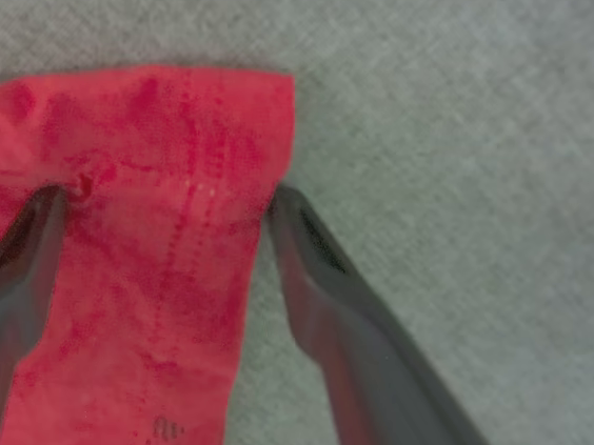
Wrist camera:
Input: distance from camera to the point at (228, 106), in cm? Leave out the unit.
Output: 8.2
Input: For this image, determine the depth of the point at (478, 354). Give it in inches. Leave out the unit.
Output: 5.1
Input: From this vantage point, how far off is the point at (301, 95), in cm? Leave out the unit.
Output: 8.7
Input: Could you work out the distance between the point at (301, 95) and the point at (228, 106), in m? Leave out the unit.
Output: 0.013
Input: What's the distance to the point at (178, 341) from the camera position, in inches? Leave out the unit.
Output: 4.2
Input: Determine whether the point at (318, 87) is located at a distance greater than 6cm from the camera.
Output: yes
